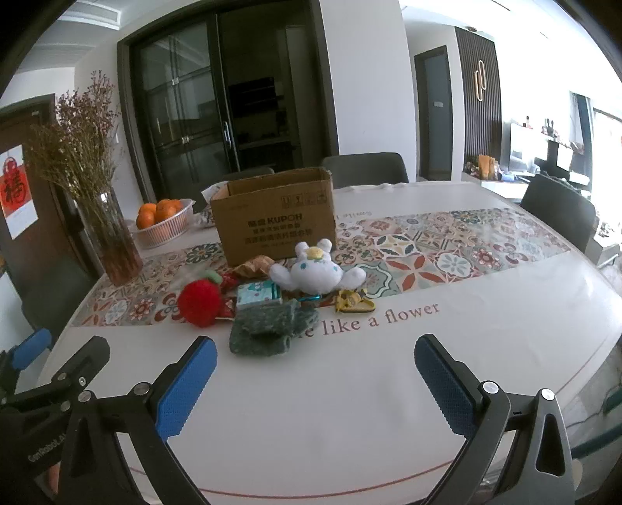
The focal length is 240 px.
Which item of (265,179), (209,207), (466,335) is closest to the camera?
(466,335)

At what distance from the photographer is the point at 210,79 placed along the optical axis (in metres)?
1.189

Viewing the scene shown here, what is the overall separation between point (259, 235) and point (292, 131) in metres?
1.512

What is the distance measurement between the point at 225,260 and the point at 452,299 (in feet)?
1.538

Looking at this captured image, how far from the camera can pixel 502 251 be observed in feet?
1.381

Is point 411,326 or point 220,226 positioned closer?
point 411,326

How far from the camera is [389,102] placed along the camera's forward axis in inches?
51.93

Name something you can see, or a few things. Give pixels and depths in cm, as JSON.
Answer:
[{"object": "open cardboard box", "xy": [276, 215], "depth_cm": 43.1}, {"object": "white plush rabbit", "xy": [316, 270], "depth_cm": 36.0}, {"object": "yellow flat toy", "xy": [354, 301], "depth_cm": 33.9}, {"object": "green knitted cloth", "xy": [268, 326], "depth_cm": 29.4}, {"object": "small tissue pack", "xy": [259, 294], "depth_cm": 36.4}, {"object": "red fluffy ball", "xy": [199, 302], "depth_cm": 32.8}]

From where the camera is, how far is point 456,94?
1.913 m

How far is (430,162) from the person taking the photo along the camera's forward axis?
10.018 ft

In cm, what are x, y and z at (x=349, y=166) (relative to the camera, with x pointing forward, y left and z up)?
(88.3, -13.7, 40.0)

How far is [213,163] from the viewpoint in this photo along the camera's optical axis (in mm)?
1567

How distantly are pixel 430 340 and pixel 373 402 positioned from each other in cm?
18.3

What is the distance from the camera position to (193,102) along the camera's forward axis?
4.186 ft

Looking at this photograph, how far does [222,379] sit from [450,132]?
3.343 meters

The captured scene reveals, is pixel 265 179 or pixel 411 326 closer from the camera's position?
pixel 411 326

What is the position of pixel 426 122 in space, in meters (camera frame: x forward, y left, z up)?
(2.808, -1.658, 2.160)

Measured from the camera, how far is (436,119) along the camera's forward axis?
98.58 inches
